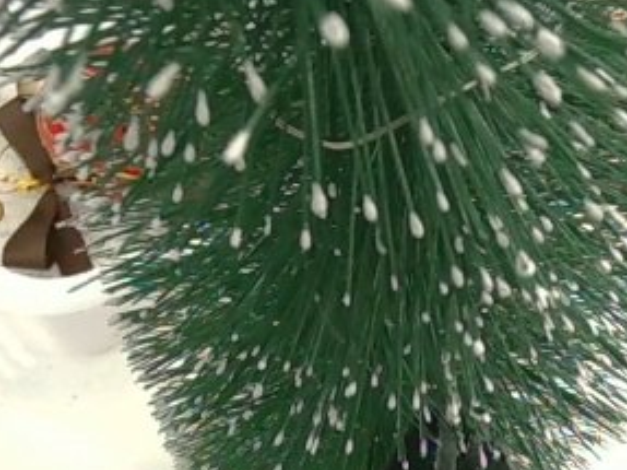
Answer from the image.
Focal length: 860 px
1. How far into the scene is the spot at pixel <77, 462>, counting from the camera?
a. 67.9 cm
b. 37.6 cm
b
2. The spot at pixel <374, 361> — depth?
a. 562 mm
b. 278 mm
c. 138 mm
c
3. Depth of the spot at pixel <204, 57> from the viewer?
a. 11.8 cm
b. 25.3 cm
a
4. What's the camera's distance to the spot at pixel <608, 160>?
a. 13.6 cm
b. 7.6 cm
a
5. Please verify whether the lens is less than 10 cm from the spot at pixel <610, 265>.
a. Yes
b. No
b
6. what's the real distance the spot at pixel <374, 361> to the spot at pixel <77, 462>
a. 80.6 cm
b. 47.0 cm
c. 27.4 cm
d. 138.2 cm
c
